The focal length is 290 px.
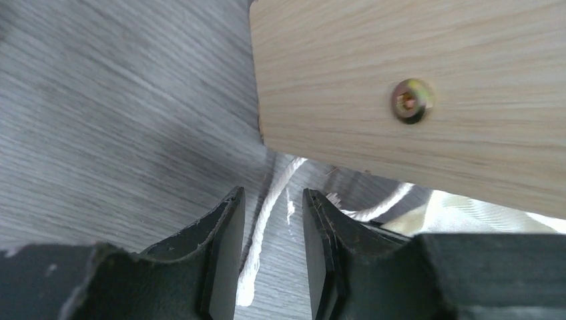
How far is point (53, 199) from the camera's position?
0.120m

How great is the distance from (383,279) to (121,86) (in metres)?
0.129

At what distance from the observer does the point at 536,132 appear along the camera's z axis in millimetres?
54

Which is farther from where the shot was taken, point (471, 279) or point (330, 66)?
point (330, 66)

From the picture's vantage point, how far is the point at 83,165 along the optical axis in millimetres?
124

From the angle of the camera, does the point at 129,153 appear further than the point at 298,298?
No

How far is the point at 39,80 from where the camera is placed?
0.113m

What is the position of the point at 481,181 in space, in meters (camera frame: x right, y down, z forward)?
(0.045, 0.005, 0.065)

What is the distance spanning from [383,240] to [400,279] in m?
0.041

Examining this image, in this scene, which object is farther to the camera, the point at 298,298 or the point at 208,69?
the point at 298,298

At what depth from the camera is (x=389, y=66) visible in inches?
3.16

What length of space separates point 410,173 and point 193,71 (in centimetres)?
11.0

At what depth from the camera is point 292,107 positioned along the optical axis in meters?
0.129

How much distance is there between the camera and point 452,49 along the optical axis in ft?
0.212

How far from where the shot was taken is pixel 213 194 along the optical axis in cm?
15.4

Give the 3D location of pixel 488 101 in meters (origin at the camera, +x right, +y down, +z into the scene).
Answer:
(0.043, -0.012, 0.060)

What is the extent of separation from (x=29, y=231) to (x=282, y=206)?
120mm
